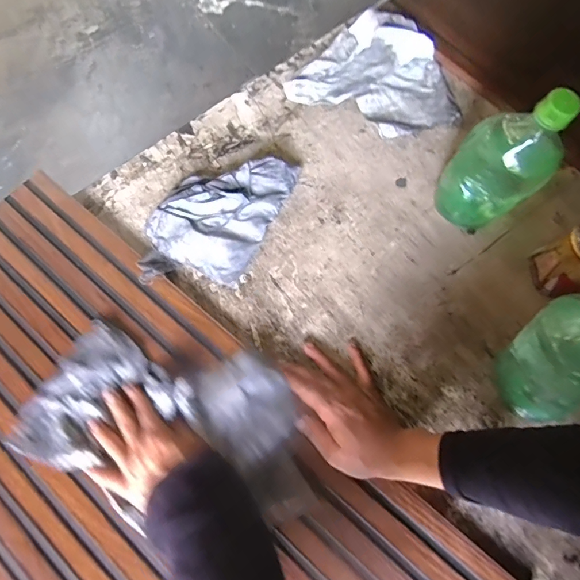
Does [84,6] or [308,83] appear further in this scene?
[84,6]

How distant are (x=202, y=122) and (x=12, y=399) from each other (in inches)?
17.61

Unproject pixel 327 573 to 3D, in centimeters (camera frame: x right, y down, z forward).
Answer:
(3.7, 27.8, 40.1)

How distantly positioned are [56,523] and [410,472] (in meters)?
0.363

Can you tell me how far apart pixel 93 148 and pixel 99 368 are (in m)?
1.478

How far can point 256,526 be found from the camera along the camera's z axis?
1.264 feet

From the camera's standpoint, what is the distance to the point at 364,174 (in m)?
0.568

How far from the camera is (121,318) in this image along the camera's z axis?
19.49 inches

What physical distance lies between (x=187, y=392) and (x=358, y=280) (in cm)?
24.4

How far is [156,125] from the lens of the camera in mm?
1670

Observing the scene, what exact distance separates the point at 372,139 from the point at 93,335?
1.490 ft

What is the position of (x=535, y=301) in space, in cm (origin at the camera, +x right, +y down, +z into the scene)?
(30.3, 1.4, 49.9)

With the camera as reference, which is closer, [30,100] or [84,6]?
[30,100]

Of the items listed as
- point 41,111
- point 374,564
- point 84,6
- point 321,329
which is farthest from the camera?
point 84,6

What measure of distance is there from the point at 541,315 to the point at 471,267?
0.164 meters

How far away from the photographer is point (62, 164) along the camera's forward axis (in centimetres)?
162.4

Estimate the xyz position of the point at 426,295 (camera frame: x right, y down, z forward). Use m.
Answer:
(0.171, 0.007, 0.506)

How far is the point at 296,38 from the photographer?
1.808 m

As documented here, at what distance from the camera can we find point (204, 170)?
1.909 feet

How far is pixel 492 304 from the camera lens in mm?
502

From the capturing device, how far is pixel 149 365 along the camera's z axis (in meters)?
0.467

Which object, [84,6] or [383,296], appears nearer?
[383,296]

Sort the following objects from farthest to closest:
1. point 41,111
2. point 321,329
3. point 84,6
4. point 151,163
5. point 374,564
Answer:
point 84,6 > point 41,111 > point 151,163 > point 321,329 > point 374,564
